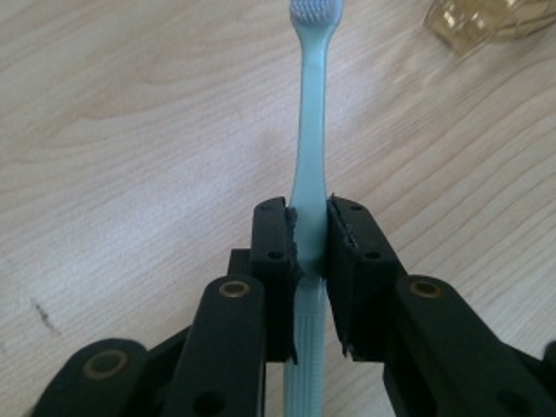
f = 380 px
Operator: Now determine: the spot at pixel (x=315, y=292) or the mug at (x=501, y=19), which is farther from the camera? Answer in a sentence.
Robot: Of the spot at pixel (x=315, y=292) and the mug at (x=501, y=19), the one sitting further away is the mug at (x=501, y=19).
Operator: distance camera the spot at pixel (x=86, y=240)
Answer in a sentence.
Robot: The spot at pixel (x=86, y=240) lies at roughly 16.3 cm from the camera.
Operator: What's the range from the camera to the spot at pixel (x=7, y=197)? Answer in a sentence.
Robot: The camera depth at the spot at pixel (x=7, y=197) is 16.1 cm.
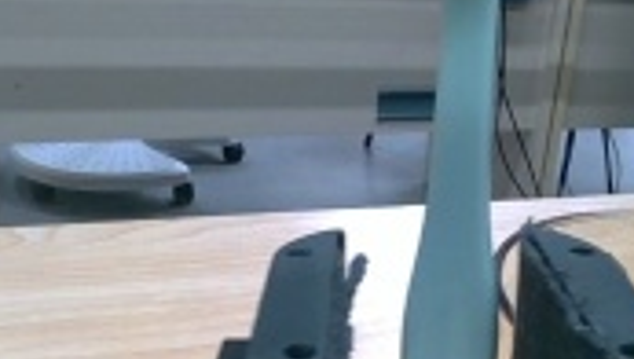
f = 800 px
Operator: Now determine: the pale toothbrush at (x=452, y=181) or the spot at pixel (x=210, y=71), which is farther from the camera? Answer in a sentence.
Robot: Of the pale toothbrush at (x=452, y=181) and the spot at pixel (x=210, y=71), the one sitting further away is the spot at pixel (x=210, y=71).
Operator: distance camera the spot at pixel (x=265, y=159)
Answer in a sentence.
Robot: The spot at pixel (x=265, y=159) lies at roughly 233.4 cm from the camera.
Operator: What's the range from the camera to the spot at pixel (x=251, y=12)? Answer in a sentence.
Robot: The camera depth at the spot at pixel (x=251, y=12) is 141.7 cm.
